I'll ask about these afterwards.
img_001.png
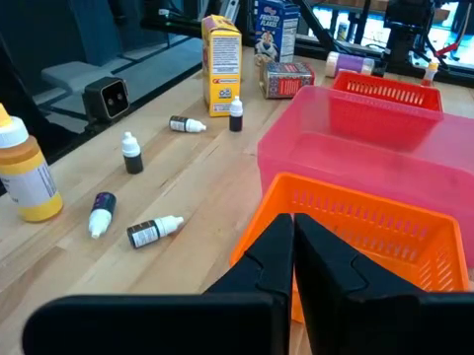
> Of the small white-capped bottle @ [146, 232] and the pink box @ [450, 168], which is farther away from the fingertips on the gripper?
the pink box
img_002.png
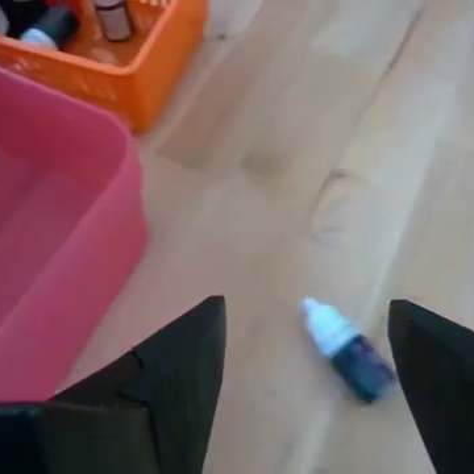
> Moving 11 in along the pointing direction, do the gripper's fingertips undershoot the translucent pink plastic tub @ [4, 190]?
no
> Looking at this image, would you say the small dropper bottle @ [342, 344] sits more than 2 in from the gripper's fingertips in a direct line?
yes
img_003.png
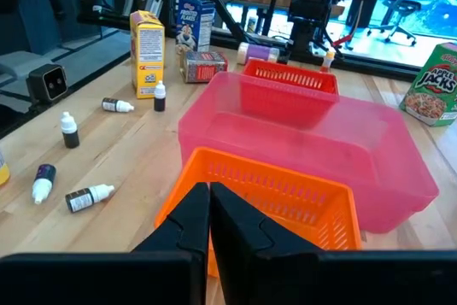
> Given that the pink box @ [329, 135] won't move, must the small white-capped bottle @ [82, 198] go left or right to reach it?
right
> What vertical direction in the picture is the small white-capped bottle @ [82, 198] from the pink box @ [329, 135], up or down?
down
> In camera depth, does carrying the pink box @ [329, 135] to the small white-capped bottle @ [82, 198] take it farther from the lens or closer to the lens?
closer
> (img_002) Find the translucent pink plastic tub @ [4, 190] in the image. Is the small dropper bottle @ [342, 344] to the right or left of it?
right
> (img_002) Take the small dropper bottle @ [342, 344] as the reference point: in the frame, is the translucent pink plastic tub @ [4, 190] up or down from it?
up
